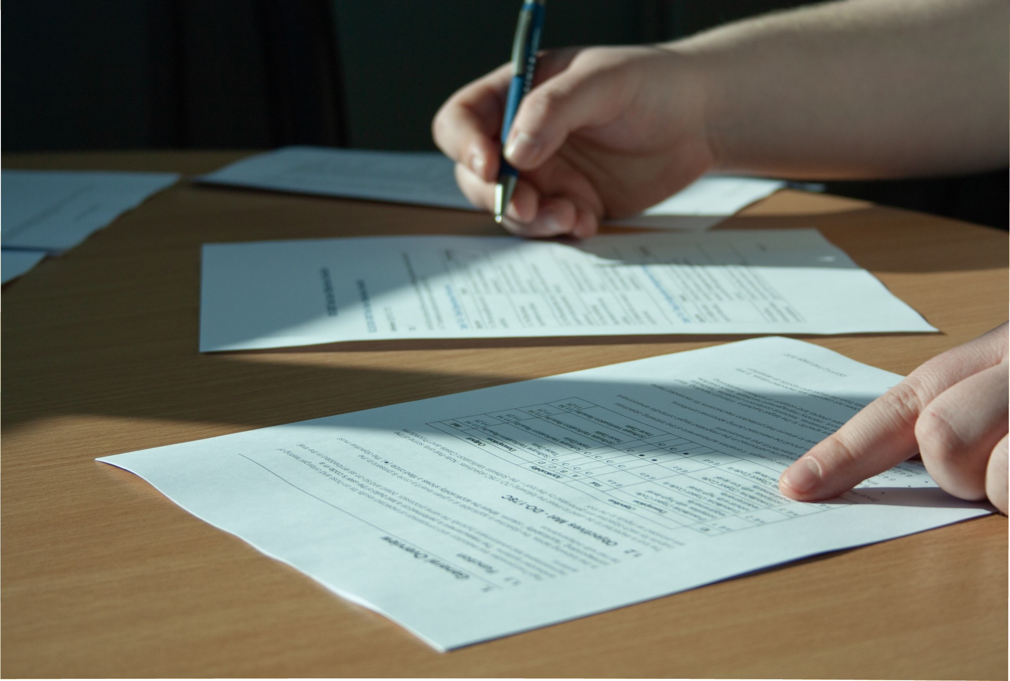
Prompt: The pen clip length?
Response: About 4.3 centimetres

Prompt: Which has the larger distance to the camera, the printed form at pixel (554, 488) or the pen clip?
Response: The pen clip

